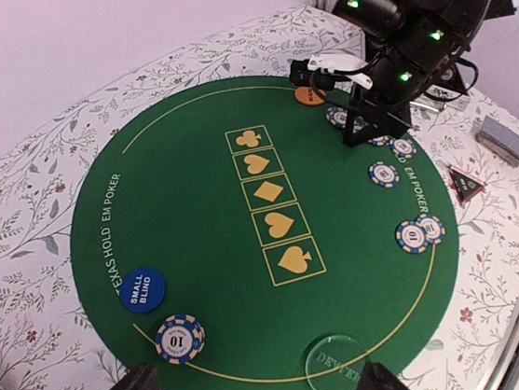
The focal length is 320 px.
1. Would a person facing the camera need to reach to their right to get the blue button at x=143, y=285?
Yes.
2. Taking leftward in the camera view as positive, is the sideways position of the chip at x=411, y=237 minus that of the gripper positive or negative?
Negative.
3. To push the chip at x=411, y=237 aside, should the gripper travel along the left or right part of the frame?
Right.
4. To centre the blue button at x=143, y=285 in the shot, which way should the camera pan, left or right?
Left.
